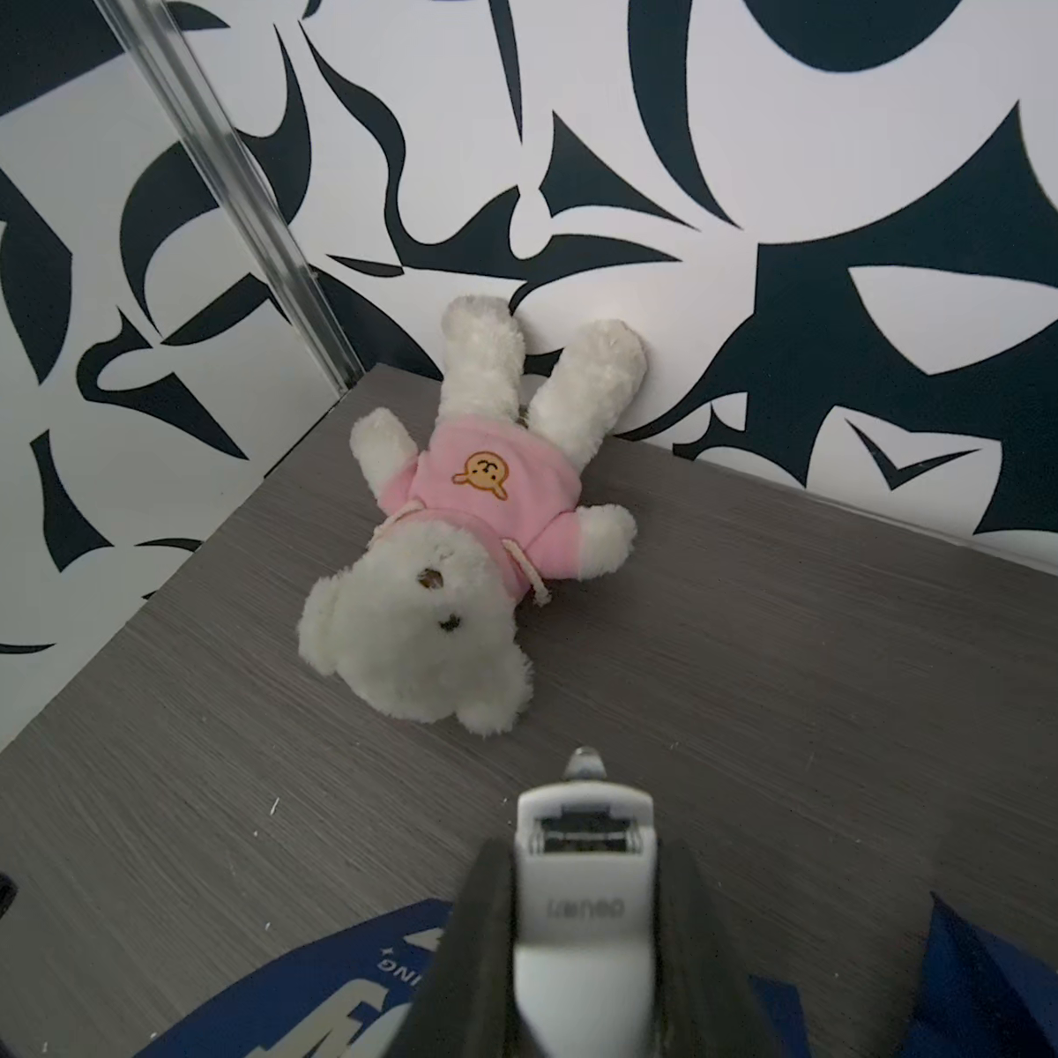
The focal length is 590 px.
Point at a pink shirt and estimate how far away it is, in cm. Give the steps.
Pixel: (514, 486)
Endpoints: (424, 449), (578, 550)
Span in pixels = √((578 - 424)² + (550 - 449)²) = 184 px
Real span ≈ 13.2 cm
Distance from the camera = focal length · real span / span in pixels = 590 · 13.2 / 184 = 42.3 cm
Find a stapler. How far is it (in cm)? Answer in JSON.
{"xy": [582, 874], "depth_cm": 7.9}
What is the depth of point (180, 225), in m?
0.54
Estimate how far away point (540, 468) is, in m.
0.43
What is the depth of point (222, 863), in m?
0.39
